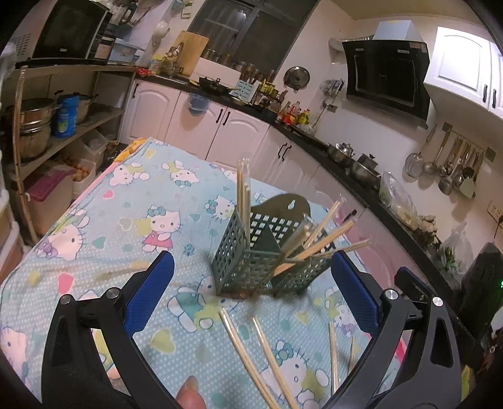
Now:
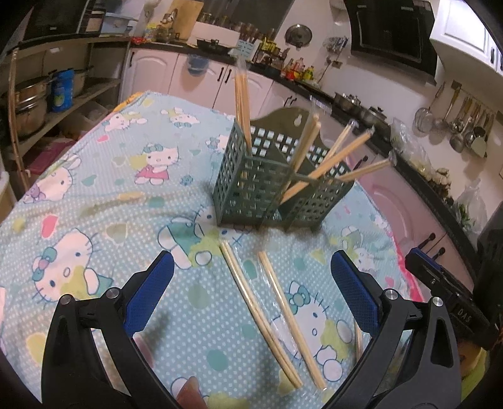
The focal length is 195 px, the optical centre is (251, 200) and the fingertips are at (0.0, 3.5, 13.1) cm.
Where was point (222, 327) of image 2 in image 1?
[222, 376]
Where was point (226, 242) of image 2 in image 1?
[225, 309]
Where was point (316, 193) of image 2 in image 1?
[302, 269]
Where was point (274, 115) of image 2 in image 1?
[270, 202]
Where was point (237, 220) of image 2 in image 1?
[233, 290]
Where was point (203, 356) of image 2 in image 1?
[208, 398]
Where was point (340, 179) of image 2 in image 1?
[325, 254]
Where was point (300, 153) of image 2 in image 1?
[291, 247]
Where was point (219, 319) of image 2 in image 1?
[220, 370]
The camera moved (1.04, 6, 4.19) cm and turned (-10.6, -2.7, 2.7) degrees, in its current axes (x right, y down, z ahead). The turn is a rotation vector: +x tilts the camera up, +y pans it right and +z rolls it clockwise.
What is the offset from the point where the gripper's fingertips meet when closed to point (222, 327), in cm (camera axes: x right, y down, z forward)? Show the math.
Same point in image 1: (222, 376)
Lens distortion: too large to triangulate
Estimated depth ≈ 15.6 cm
Right of the camera ≈ -2.7 cm
Down from the camera ≈ 12.1 cm
Offset = (right, down, depth) − fingertips = (-2.7, 12.1, 15.6) − (0.0, 3.5, 13.1) = (-2.7, 8.6, 2.5) cm
If I closed now, would that point be between the fingertips? no
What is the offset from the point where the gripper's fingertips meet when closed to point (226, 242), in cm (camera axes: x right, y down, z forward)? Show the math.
Same point in image 1: (225, 309)
Lens distortion: too large to triangulate
Estimated depth ≈ 23.3 cm
Right of the camera = (x − centre x) × depth / focal length = (226 − 251) × 23.3 / 195 = -3.0 cm
Down from the camera = (y − centre y) × depth / focal length = (242 − 200) × 23.3 / 195 = 5.0 cm
Offset = (right, down, depth) − fingertips = (-3.0, 5.0, 23.3) − (0.0, 3.5, 13.1) = (-3.0, 1.5, 10.2) cm
If I closed now, would that point be between the fingertips? no
